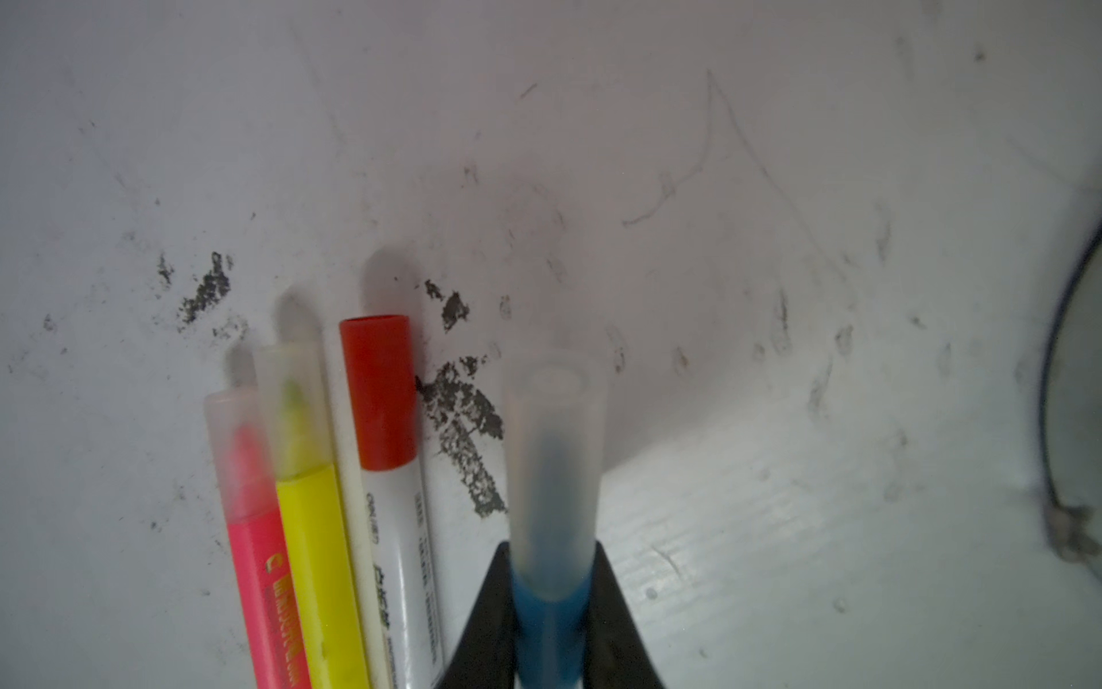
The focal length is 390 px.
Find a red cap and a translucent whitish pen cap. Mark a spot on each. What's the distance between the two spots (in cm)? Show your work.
Red cap: pixel (376, 336), depth ≈ 10.0 cm
Translucent whitish pen cap: pixel (288, 371), depth ≈ 11.0 cm
Offset in the image plane ≈ 3.1 cm
Depth offset = 11.0 − 10.0 = 1.0 cm
Distance = √(offset in the image plane² + depth offset²) = √(3.1² + 1.0²) = 3.3 cm
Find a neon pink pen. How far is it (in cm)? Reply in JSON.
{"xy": [247, 482], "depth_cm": 11.3}
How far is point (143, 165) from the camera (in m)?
0.116
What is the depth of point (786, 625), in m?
0.111
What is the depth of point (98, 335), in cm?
12.8
